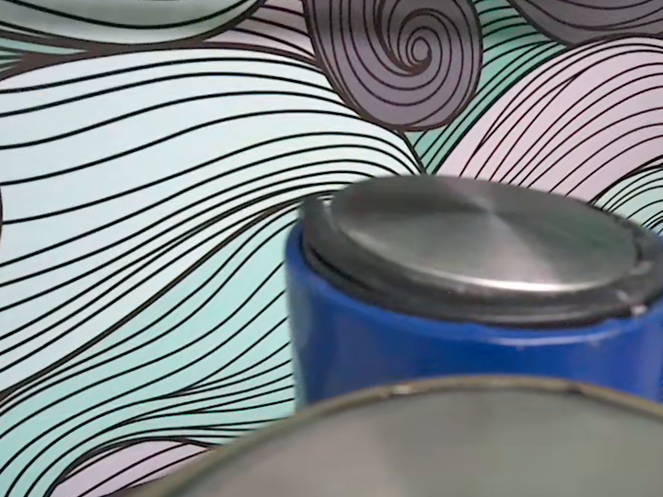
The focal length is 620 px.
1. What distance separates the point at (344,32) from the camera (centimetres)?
40.9 centimetres
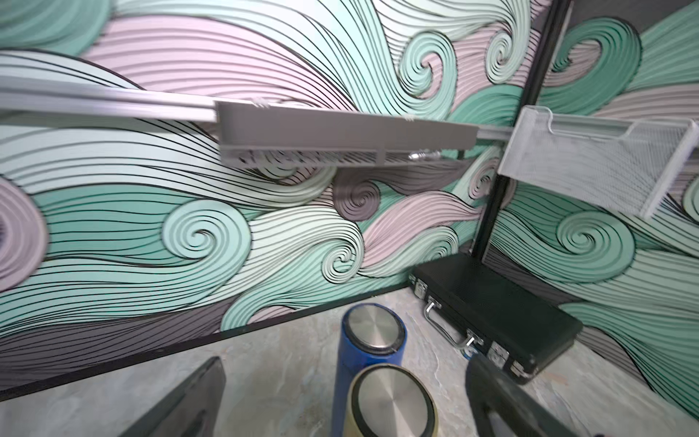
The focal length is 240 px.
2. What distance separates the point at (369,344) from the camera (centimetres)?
21.8 centimetres
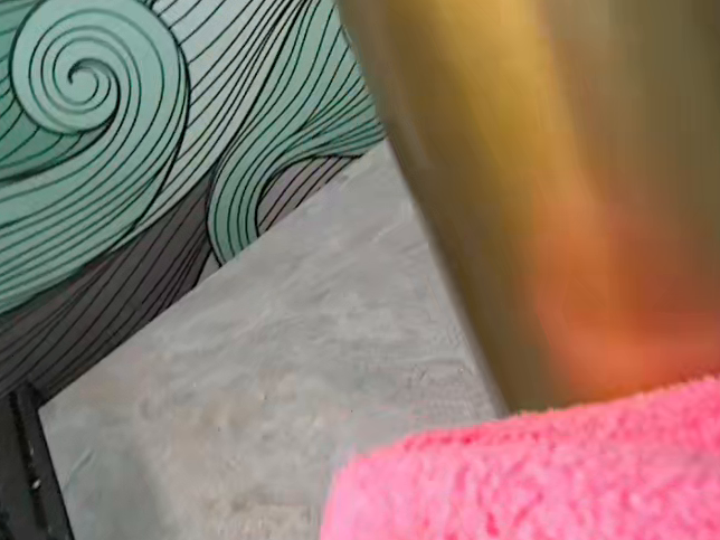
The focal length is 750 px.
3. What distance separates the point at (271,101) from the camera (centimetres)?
75.1 centimetres
